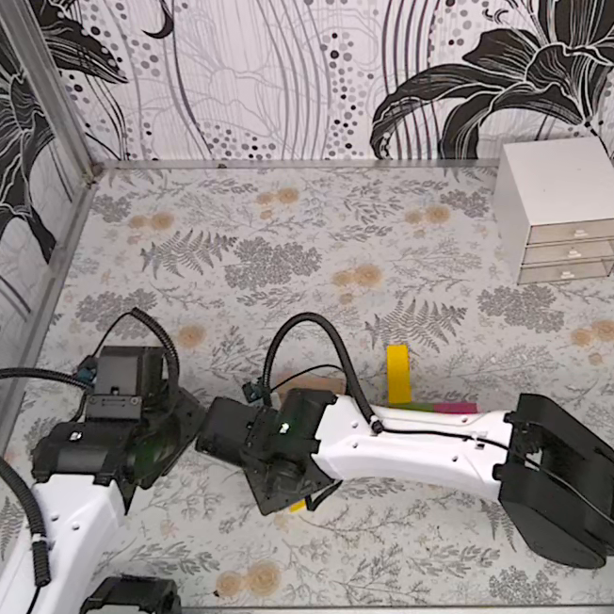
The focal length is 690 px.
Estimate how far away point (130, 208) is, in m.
1.182
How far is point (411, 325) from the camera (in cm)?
102.6
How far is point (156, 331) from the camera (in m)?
0.688
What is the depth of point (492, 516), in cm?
84.8
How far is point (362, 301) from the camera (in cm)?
105.8
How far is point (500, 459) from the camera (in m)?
0.532
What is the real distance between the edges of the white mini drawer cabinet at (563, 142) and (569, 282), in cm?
21.7
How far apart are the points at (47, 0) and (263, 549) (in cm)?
82.9
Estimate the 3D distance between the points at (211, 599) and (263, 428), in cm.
26.3
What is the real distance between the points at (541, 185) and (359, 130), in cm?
37.3
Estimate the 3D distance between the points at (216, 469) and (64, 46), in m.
0.688
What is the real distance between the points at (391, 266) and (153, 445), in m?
0.541
